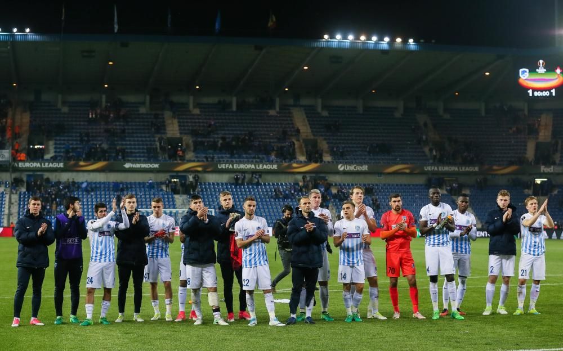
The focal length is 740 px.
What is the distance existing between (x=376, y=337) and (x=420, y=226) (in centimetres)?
310

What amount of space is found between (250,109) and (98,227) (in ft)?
166

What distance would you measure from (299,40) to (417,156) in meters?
15.9

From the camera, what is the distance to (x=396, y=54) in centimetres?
5519

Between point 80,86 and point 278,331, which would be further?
point 80,86

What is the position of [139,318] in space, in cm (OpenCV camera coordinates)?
(-255, 257, 1336)

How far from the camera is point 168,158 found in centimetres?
5684

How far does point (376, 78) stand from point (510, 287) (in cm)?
4306

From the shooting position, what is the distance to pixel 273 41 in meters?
51.7

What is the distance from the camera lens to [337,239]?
1319cm

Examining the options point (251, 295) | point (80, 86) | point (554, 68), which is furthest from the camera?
point (80, 86)

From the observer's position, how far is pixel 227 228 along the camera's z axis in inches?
520

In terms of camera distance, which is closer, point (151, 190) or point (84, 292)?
point (84, 292)

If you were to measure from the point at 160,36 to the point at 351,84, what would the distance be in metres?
19.3

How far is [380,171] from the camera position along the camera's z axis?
2328 inches

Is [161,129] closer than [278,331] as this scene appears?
No

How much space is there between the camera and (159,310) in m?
15.0

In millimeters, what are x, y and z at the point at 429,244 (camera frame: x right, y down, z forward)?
(2745, 1276, 13727)

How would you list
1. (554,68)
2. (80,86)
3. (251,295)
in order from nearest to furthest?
1. (251,295)
2. (554,68)
3. (80,86)

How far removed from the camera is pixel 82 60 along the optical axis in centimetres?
5409

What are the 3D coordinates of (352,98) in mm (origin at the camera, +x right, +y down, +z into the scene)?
(6297, -6900, 66125)

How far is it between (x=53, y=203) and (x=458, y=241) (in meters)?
40.3

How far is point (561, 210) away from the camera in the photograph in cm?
5747
